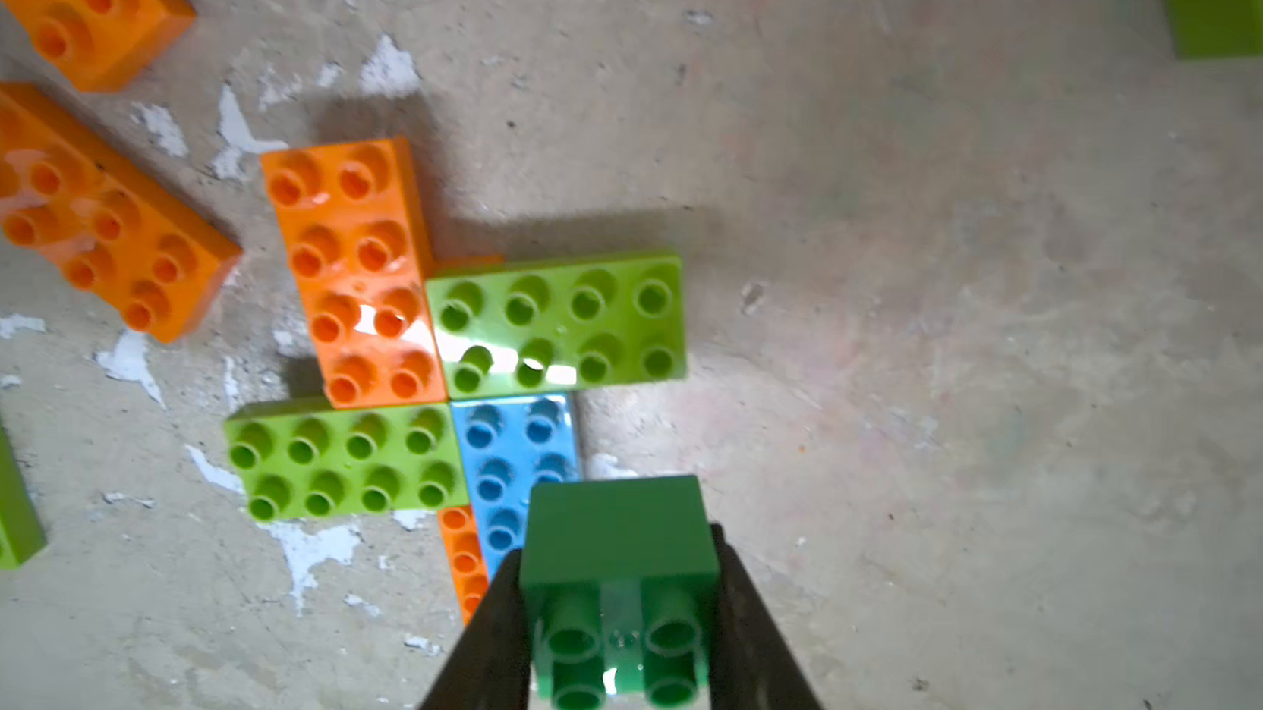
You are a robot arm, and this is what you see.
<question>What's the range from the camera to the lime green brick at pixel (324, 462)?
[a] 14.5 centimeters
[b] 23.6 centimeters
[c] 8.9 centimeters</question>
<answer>[a] 14.5 centimeters</answer>
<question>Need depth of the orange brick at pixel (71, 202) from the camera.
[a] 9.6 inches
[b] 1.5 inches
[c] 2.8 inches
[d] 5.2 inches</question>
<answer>[d] 5.2 inches</answer>
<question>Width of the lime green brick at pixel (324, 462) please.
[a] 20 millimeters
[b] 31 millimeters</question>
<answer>[b] 31 millimeters</answer>
